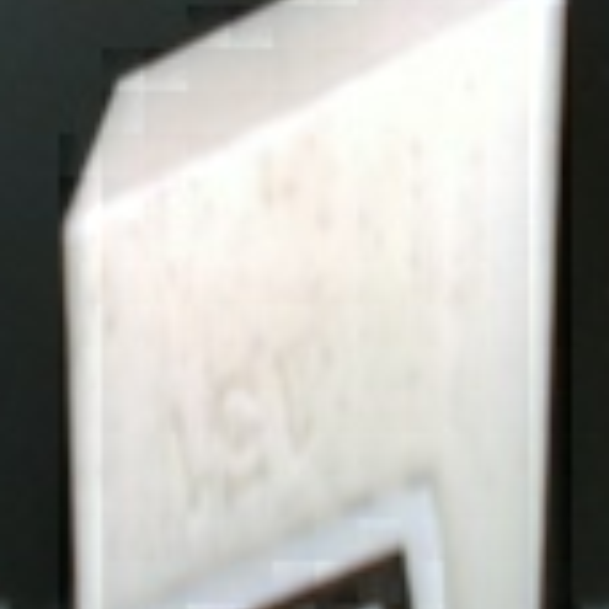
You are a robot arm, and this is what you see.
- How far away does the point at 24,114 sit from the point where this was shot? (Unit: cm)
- The point at 24,114 sits about 9.8 cm away.
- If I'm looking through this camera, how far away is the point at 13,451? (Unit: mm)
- It's roughly 105 mm from the lens.
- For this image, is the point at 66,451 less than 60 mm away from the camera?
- no
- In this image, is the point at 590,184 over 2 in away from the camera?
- yes
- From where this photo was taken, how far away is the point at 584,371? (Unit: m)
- Its depth is about 0.098 m.
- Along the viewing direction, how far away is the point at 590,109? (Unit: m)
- 0.093 m or so.
